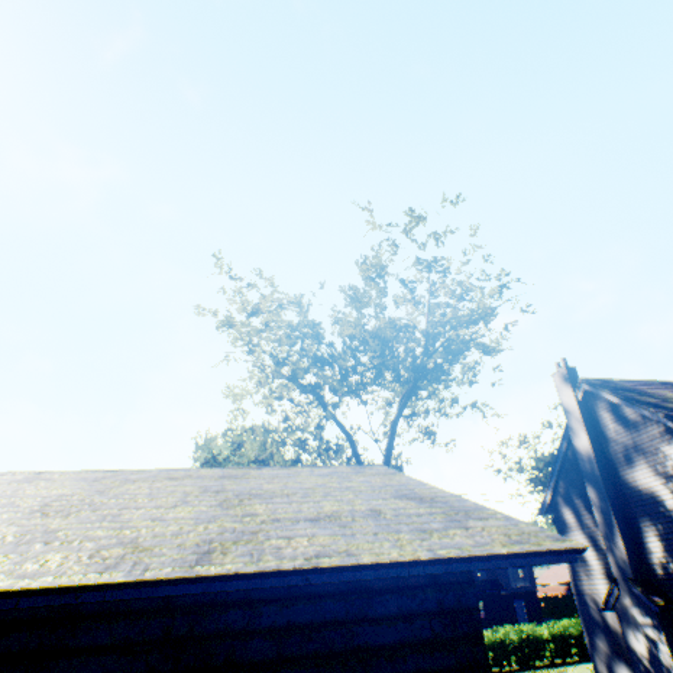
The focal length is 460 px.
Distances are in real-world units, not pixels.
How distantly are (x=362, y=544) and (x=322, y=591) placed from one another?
37.4 inches

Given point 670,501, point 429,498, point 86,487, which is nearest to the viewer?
point 429,498

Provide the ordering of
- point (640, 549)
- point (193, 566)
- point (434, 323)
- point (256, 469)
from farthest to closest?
point (434, 323) → point (640, 549) → point (256, 469) → point (193, 566)

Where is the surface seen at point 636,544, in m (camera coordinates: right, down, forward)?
(11.16, 7.68, 17.10)

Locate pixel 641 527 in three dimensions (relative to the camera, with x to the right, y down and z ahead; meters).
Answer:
(11.26, 6.97, 16.86)

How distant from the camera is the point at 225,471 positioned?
996cm

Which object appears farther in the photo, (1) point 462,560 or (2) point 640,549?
(2) point 640,549

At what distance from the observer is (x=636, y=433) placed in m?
17.1

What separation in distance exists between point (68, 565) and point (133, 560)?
1.58 feet

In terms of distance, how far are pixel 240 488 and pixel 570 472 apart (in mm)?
17991

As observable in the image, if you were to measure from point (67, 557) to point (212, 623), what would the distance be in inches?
59.4

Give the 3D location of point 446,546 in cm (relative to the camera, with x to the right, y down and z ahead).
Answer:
(106, 197, 450)

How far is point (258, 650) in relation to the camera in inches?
189

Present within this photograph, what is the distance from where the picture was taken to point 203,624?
189 inches

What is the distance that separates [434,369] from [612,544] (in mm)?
12035

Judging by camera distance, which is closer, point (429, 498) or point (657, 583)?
point (429, 498)

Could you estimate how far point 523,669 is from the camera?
1053 inches

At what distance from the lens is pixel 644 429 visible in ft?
54.9

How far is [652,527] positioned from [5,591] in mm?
19407

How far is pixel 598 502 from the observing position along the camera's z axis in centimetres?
1820

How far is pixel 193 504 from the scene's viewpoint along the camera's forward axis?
6.54 metres

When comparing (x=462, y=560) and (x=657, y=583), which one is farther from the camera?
(x=657, y=583)

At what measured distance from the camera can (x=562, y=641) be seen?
2793cm
